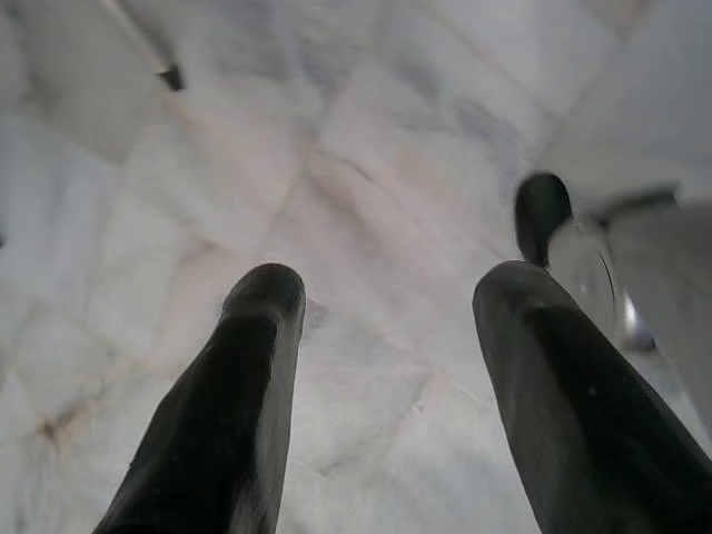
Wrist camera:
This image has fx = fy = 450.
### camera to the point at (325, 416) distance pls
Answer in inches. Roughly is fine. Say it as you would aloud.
Twenty-six inches.

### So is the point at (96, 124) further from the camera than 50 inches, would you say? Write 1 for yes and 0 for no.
0

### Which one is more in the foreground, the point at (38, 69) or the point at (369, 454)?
The point at (369, 454).

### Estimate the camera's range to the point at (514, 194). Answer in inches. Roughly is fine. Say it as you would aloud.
Twenty-two inches.

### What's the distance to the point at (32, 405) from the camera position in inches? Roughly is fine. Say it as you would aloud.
Thirty-two inches.

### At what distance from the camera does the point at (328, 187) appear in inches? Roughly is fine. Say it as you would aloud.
Twenty-four inches.

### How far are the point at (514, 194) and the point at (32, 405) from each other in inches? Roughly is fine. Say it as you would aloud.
Thirty-six inches.

